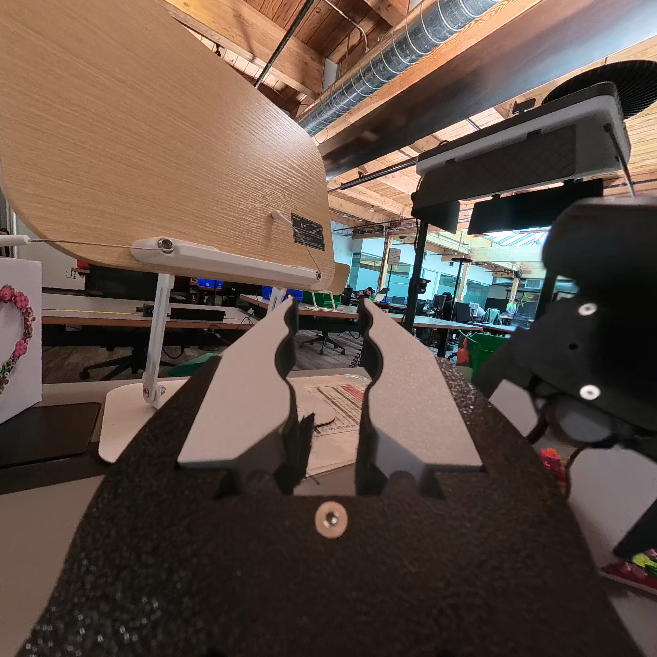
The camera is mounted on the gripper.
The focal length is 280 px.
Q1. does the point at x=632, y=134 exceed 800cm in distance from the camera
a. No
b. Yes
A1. a

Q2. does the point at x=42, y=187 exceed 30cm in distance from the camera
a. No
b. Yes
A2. a

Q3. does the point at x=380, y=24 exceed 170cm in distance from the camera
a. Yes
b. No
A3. a

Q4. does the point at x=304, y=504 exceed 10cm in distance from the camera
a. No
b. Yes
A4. a

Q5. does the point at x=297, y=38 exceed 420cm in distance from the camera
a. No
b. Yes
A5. a

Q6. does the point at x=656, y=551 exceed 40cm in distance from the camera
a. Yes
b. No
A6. b

